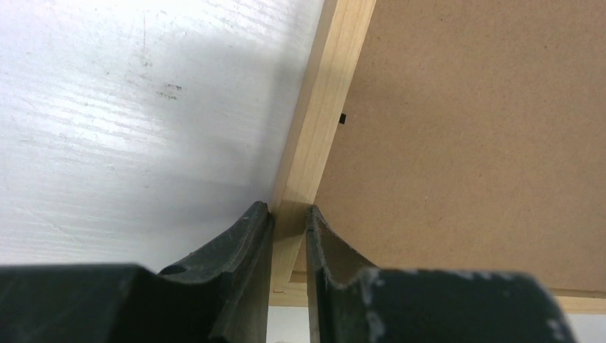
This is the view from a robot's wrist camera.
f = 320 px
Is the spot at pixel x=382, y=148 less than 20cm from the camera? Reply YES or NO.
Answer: YES
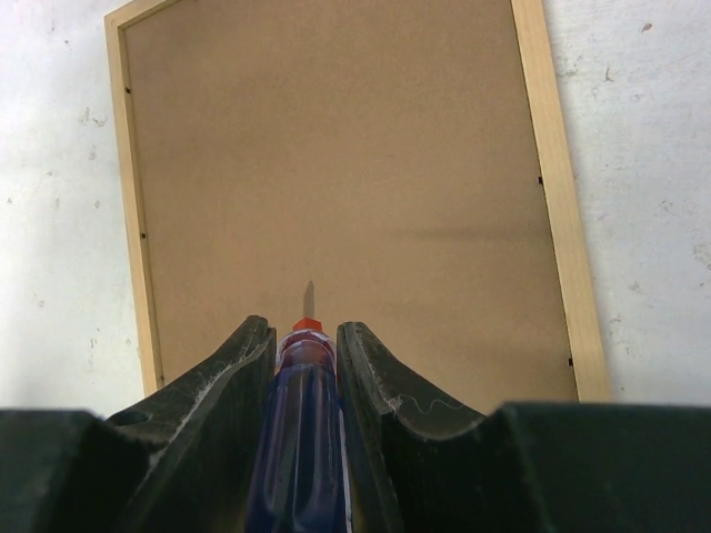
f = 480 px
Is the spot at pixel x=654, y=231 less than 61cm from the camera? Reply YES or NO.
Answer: YES
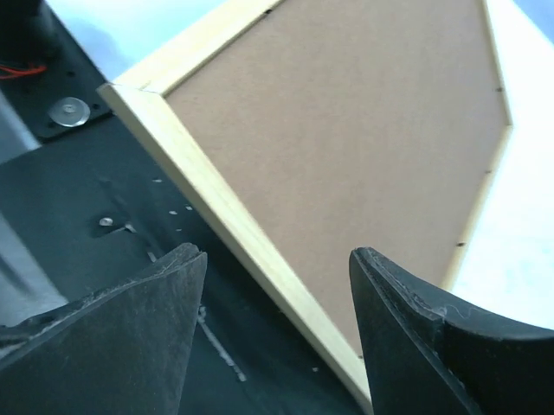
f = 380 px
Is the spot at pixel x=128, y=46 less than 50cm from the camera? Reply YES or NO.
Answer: YES
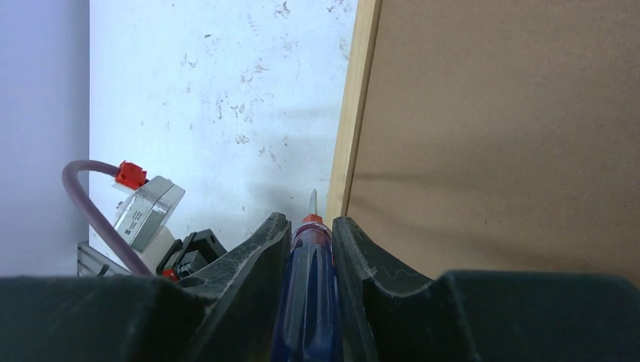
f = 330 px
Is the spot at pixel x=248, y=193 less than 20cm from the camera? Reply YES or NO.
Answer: NO
